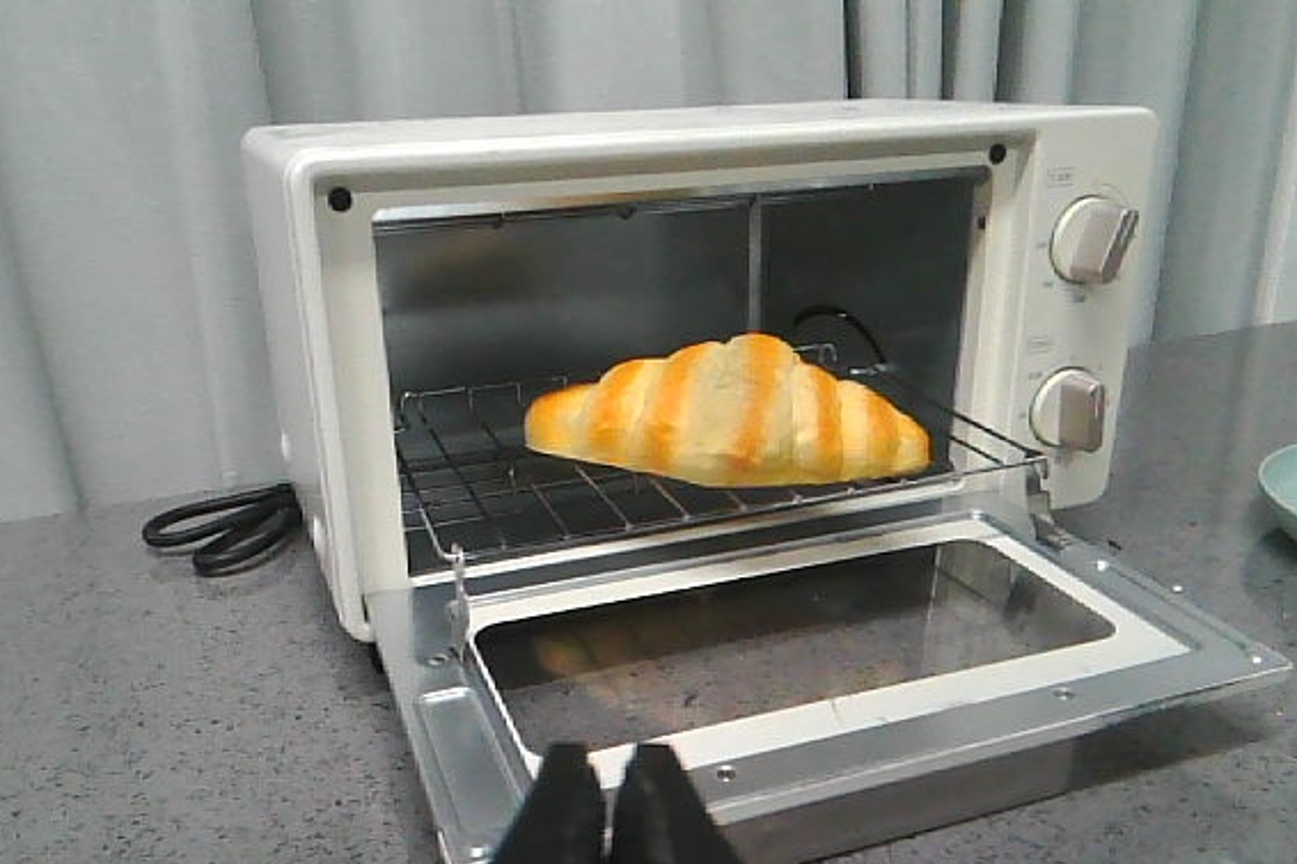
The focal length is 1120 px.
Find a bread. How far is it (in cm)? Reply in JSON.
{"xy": [716, 413], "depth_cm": 41.1}
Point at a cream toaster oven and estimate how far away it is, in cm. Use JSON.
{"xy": [869, 663], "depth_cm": 44.2}
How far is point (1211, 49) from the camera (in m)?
0.87
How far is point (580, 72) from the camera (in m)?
0.68
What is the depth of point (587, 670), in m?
0.45
